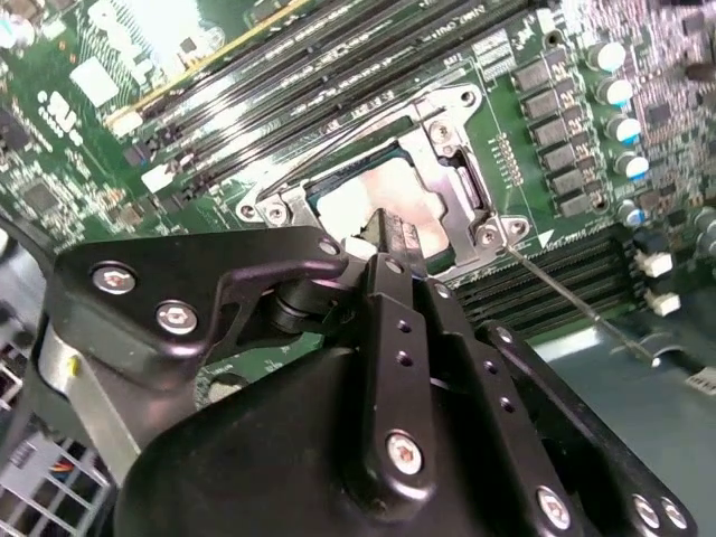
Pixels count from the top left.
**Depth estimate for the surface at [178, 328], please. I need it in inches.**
2.7 in, roughly.

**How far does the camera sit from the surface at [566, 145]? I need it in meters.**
The depth is 0.155 m.

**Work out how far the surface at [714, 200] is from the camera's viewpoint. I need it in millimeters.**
170 mm, roughly.

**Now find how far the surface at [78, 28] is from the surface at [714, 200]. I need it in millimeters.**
241 mm or so.

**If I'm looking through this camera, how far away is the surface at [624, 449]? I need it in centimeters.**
Roughly 9.3 cm from the viewpoint.

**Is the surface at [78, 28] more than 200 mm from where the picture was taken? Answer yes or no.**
No.

